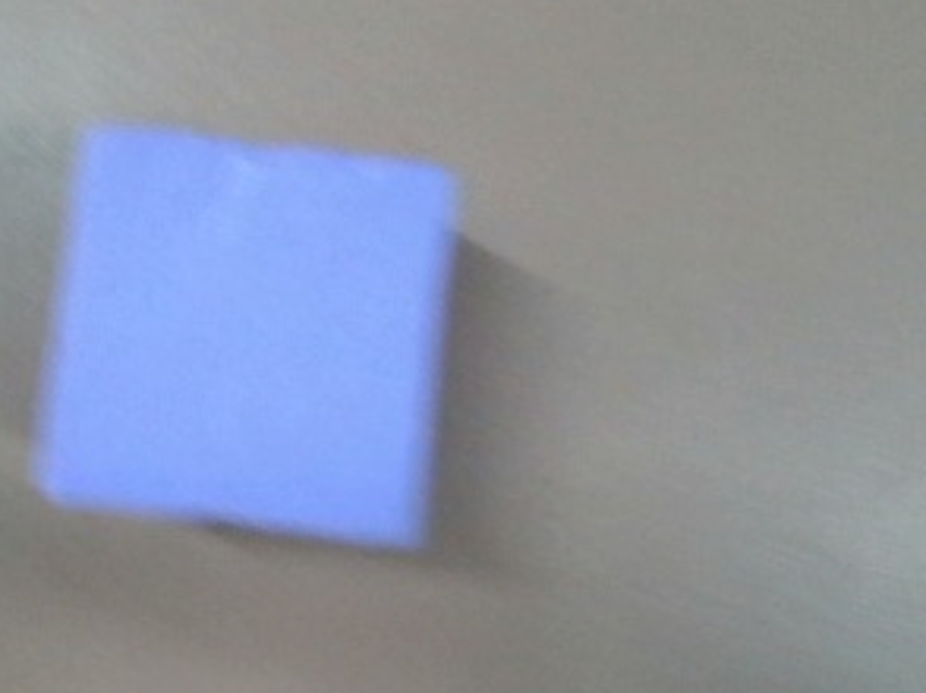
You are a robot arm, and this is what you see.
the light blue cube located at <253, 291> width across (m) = 0.060
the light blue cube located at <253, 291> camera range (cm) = 19.2
